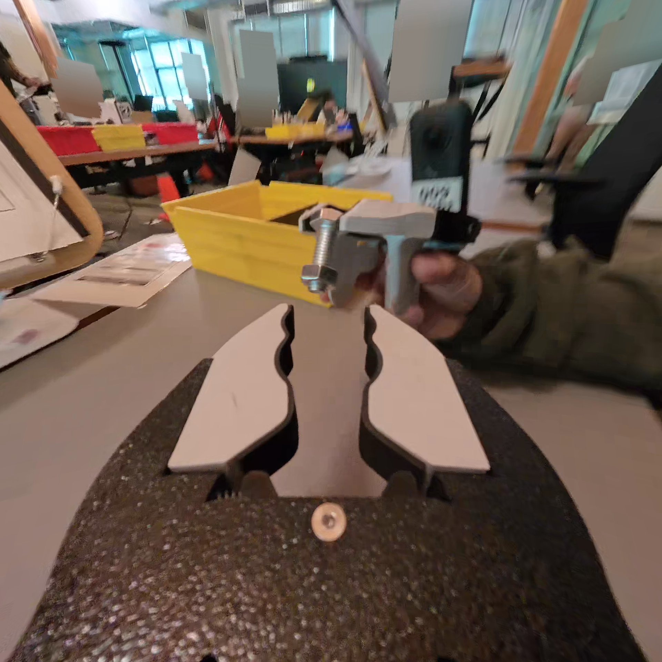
The spot at (x=614, y=199) is how far from the camera?
A. 84 cm
B. 24 cm
C. 45 cm
Answer:
A
The spot at (x=369, y=460): less than 10 cm from camera?
A. Yes
B. No
Answer:
A
Which is farther out, the spot at (x=53, y=620) or the spot at (x=67, y=498)?
A. the spot at (x=67, y=498)
B. the spot at (x=53, y=620)
Answer:
A
How far from the camera would you say the spot at (x=495, y=80) is?
A. 389 cm
B. 220 cm
Answer:
B
Let me know the depth of the spot at (x=551, y=134).
A. 3051 cm
B. 396 cm
C. 1545 cm
D. 782 cm
Answer:
B
How far from the camera would you say the spot at (x=75, y=168) is?
A. 255 cm
B. 493 cm
C. 132 cm
D. 952 cm
Answer:
C
